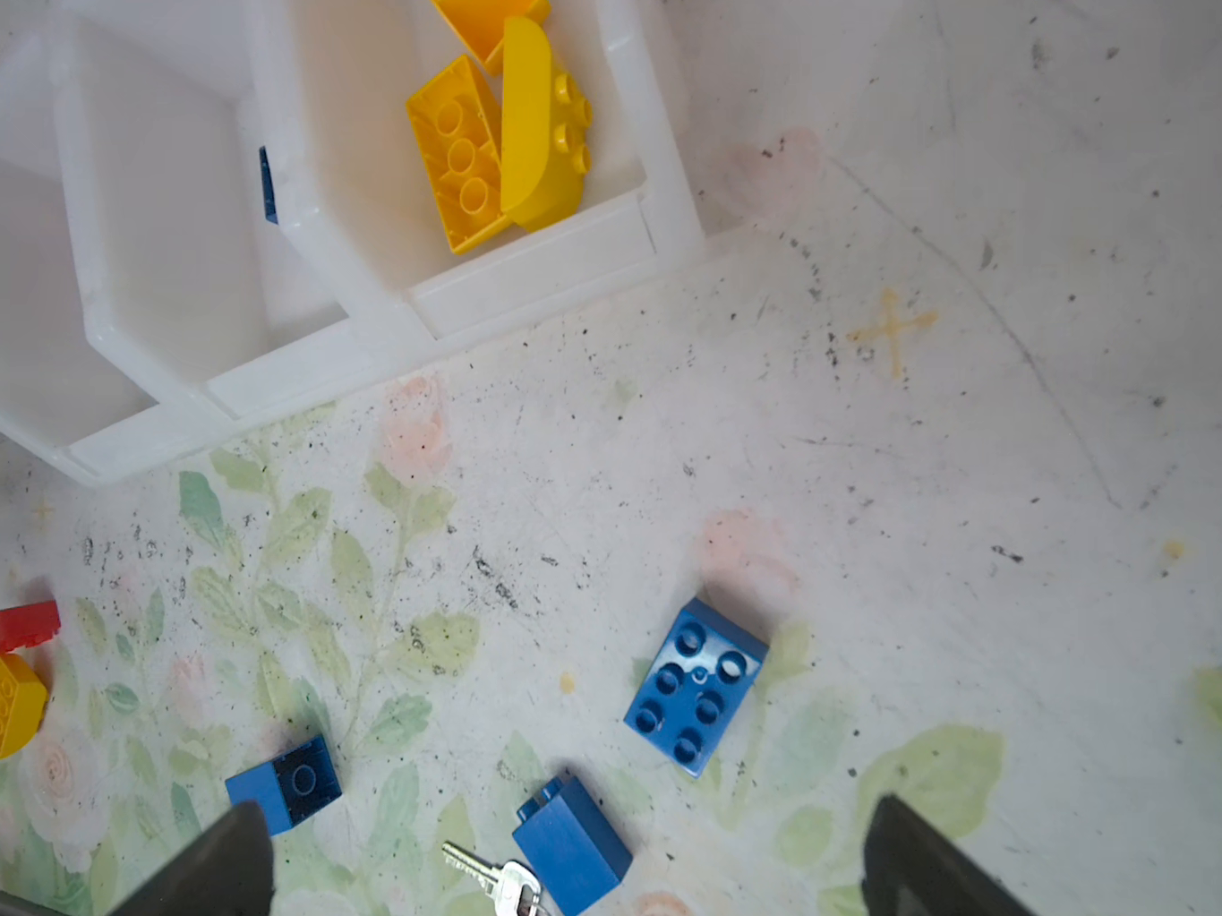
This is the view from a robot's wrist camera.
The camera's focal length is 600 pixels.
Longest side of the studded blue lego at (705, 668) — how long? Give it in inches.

2.0 in

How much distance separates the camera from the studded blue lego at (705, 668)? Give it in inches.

8.2 in

